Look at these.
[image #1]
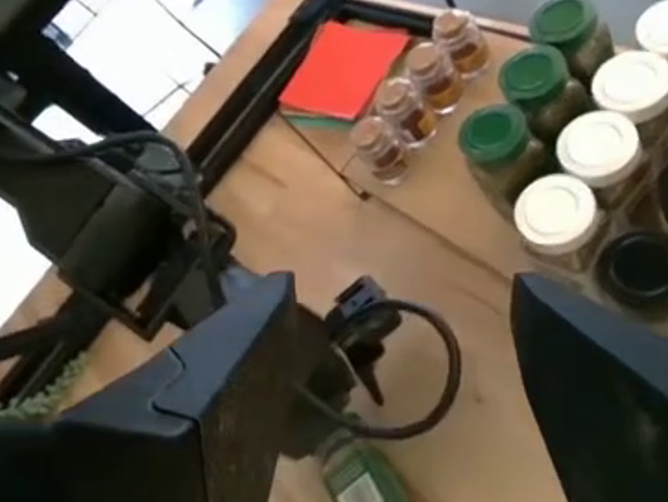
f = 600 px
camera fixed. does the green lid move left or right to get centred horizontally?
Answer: left
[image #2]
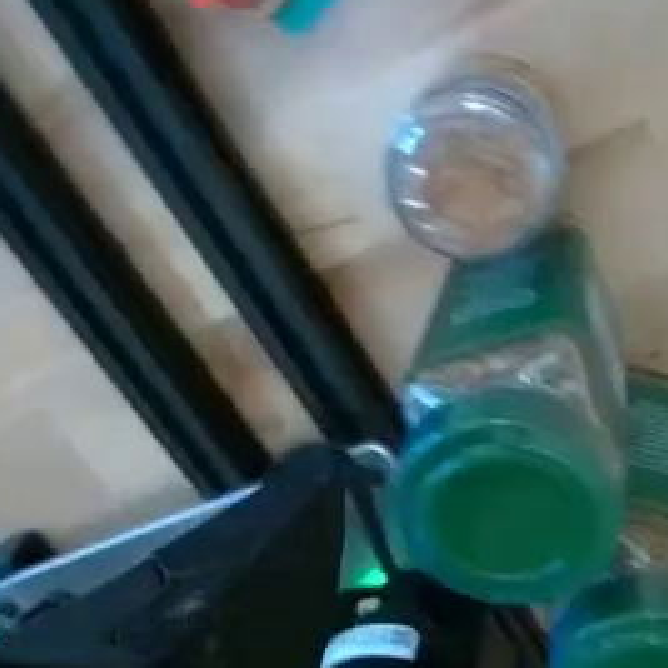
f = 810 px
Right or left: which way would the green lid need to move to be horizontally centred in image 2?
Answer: left
